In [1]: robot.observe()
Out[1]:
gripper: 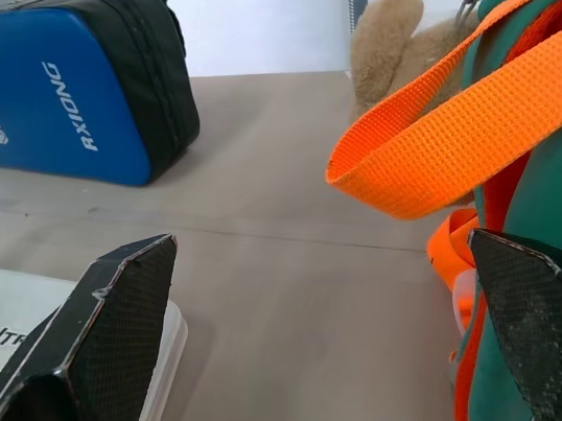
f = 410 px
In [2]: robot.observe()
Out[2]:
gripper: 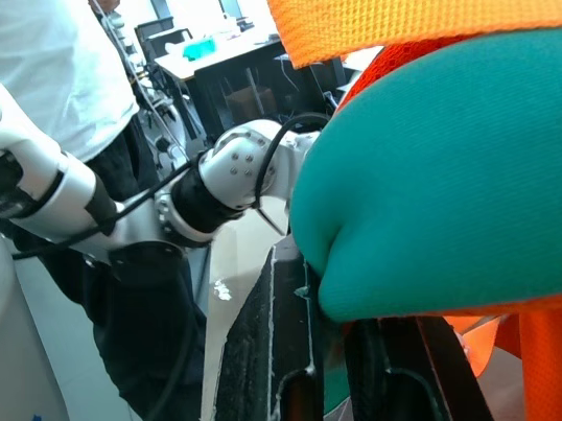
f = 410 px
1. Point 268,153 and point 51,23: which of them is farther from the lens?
point 51,23
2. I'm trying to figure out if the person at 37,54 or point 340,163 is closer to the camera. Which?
point 340,163
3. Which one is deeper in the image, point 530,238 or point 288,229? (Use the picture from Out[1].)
point 288,229
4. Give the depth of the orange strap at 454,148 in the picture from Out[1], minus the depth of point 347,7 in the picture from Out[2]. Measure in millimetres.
31
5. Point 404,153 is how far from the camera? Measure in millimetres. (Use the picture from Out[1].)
91
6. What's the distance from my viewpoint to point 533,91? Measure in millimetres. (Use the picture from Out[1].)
82
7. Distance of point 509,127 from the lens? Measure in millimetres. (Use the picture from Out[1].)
87
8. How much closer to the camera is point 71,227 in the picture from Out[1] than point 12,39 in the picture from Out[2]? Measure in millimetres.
324
